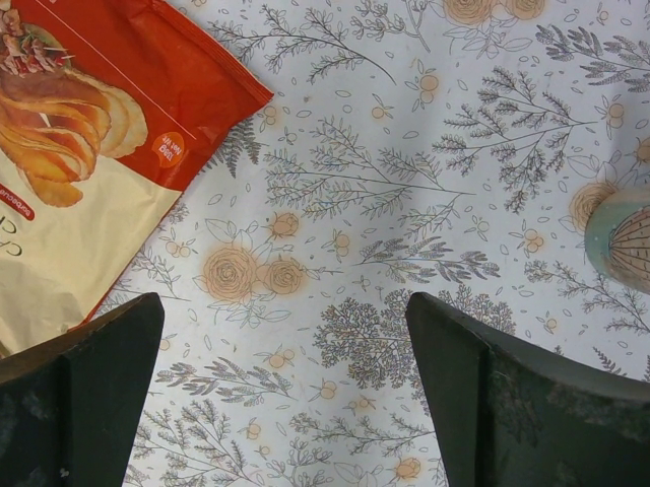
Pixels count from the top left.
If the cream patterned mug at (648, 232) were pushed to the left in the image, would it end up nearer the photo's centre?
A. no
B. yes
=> B
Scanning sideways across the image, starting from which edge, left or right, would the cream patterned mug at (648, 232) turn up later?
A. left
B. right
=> A
